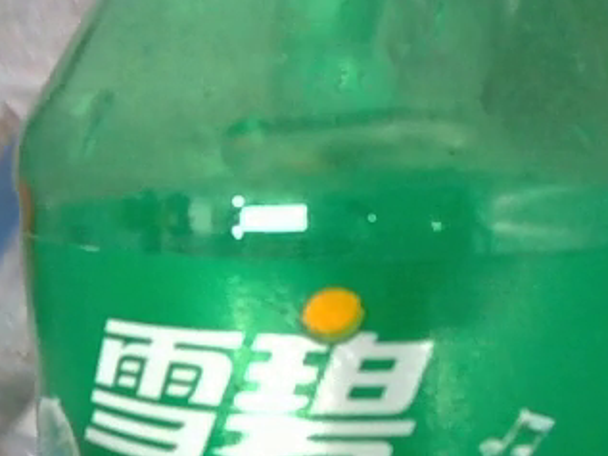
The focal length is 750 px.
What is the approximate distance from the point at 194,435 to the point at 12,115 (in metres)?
0.337

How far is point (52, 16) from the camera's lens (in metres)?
0.372

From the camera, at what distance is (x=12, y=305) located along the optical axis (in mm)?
329

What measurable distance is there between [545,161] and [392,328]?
0.054 feet

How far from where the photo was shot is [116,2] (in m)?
0.065

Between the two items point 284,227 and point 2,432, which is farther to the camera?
point 2,432

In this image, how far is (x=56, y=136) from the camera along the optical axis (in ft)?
0.204

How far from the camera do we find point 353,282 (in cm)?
5.0

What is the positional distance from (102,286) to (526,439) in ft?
0.106

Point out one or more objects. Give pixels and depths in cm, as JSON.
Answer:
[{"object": "upright green soda bottle", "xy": [367, 322], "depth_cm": 5.0}]

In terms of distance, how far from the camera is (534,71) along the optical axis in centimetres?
5.7

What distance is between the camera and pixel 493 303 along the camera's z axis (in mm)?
51

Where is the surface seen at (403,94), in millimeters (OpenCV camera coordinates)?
(7, -10, 55)

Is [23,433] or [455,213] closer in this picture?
[455,213]

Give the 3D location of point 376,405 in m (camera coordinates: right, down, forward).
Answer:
(0.005, 0.012, 0.051)

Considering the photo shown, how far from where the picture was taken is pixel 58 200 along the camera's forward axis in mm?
60

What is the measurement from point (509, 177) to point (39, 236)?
1.46 inches
